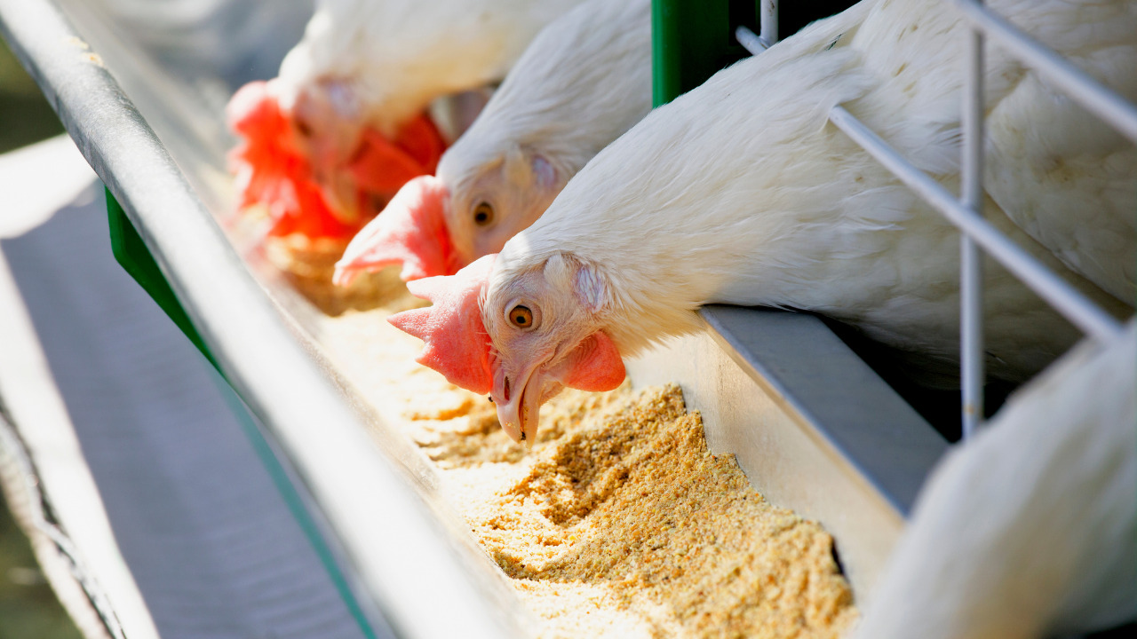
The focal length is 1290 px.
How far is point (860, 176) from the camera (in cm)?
51.0
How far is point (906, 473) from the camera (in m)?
0.426
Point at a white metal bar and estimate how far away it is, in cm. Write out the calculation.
Position in the image: (966, 245)
Endpoints: (970, 436), (974, 29)
Span in pixels = √((974 − 970)² + (436 − 29)²) = 407 px
Real span ≈ 13.0 cm
Depth = focal length × real span / span in pixels = 1290 × 13.0 / 407 = 41.2 cm
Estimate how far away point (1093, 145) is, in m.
0.464
